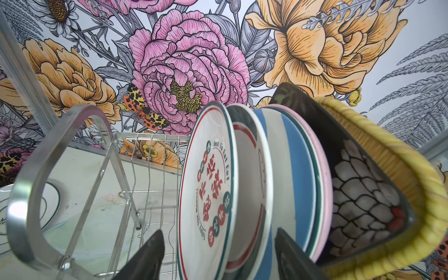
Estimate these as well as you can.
Query: If the gripper were to line up with the pink plate at 324,169, would it shift left or right?
Result: right
Query: What would it take, sideways and vertically, for the arm to point at the blue-striped plate at 293,169? Use millimetres. Count right and down as positive.
Result: (63, -10)
Query: Is the black plate at 359,193 located at the right of the gripper, in this picture? Return a boolean.
Result: True
Query: Looking down the gripper's axis, how far ahead of the tips is the pink plate at 324,169? Use millimetres.
Result: 40
Query: find the forward offset of the black plate at 359,193 from the fingertips along the tool axis
Use millimetres.
Result: 39
